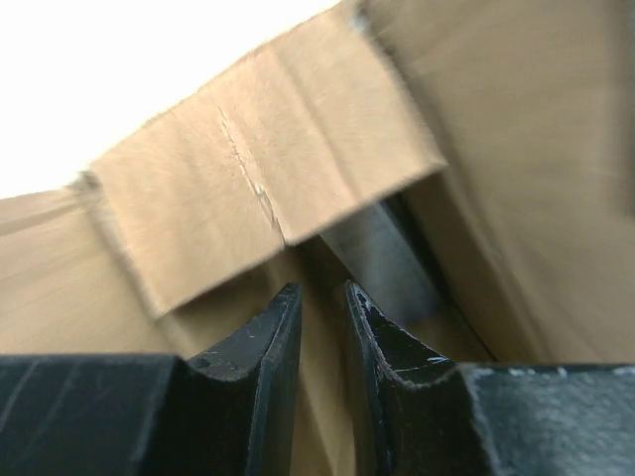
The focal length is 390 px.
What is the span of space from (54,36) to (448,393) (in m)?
0.346

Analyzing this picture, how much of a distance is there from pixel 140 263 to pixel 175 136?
38 millimetres

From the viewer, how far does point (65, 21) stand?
0.889 ft

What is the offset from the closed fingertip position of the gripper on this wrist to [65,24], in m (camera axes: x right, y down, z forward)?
(-0.181, -0.172, 0.122)

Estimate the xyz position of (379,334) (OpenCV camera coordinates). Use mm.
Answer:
(13, 23, 97)

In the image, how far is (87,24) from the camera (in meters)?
0.275

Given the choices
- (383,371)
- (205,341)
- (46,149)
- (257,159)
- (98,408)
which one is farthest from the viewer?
(46,149)

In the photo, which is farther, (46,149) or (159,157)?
(46,149)

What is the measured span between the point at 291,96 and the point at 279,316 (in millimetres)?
62

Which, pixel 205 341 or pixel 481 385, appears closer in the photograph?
pixel 481 385

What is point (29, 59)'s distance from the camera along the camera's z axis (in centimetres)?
26.4

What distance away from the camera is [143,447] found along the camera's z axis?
0.032m

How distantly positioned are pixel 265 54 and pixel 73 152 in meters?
0.224

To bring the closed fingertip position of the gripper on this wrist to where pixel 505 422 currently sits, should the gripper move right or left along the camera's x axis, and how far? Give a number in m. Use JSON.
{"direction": "right", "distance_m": 0.016}

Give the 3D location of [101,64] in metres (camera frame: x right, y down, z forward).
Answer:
(-0.161, -0.129, 0.277)

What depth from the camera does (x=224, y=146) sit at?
0.112 m

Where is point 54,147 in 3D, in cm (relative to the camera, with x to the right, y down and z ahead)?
(-18.8, -6.7, 26.7)

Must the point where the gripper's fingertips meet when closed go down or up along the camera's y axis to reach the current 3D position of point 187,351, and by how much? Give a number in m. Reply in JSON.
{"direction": "down", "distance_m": 0.020}

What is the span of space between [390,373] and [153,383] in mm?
47

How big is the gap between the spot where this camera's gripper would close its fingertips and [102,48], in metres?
0.259

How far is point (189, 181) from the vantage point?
0.370ft

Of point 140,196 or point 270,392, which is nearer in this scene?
point 270,392

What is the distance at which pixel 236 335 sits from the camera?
95 millimetres

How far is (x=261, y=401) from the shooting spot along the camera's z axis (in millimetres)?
70

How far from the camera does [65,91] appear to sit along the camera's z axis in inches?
10.67

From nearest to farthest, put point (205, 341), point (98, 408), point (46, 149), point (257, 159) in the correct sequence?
point (98, 408)
point (257, 159)
point (205, 341)
point (46, 149)
